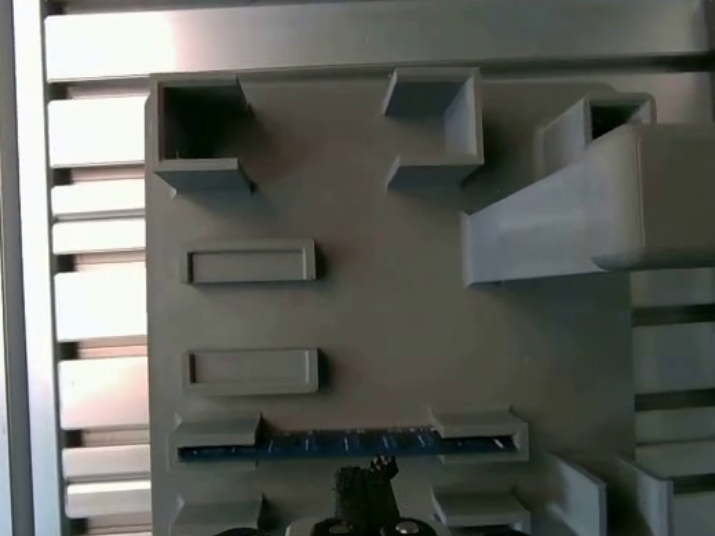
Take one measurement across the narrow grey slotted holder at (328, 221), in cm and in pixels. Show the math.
Real size ≈ 18.8 cm
Opposite edges: (437, 522), (451, 69)
Size in the image = √((451 − 437)² + (522 − 69)²) = 453 px
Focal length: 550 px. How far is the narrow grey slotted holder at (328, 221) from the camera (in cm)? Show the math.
Distance = focal length × real size ÷ size in the image = 550 × 18.8 ÷ 453 = 22.8 cm
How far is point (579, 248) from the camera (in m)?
0.126
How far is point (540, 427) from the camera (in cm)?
24.3
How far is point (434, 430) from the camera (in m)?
0.234
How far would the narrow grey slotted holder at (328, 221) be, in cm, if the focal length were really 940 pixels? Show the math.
Distance = focal length × real size ÷ size in the image = 940 × 18.8 ÷ 453 = 39.0 cm
